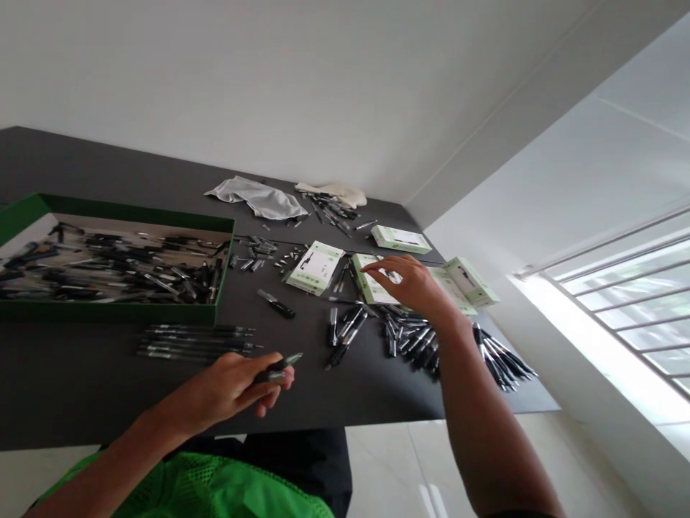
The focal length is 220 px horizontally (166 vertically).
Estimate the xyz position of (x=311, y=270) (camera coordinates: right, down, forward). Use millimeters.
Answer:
(-66, 29, 431)

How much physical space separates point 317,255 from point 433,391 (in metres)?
0.356

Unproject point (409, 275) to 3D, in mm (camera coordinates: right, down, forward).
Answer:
(89, 31, 339)

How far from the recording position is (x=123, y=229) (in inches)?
13.62

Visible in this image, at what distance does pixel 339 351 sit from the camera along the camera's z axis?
1.134 feet

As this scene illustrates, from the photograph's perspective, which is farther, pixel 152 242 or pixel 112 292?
pixel 152 242

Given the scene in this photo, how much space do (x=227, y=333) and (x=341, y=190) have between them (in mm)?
672

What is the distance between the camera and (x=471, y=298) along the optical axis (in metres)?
0.540

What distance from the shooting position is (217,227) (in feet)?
1.216

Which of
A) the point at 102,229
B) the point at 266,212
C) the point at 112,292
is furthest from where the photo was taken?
the point at 266,212

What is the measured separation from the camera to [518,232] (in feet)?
4.057

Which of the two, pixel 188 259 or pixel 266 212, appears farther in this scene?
pixel 266 212

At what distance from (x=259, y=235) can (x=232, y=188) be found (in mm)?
243

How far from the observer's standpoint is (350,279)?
0.492 meters

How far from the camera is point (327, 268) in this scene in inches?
17.87

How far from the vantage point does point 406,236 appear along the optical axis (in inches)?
26.19

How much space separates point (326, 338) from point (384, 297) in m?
0.159

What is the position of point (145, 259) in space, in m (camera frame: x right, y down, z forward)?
(-0.330, 0.001, 0.317)

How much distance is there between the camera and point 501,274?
172.7cm

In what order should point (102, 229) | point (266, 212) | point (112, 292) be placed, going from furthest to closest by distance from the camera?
point (266, 212)
point (102, 229)
point (112, 292)

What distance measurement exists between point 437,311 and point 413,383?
17.1 cm

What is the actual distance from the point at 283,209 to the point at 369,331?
42.6 cm
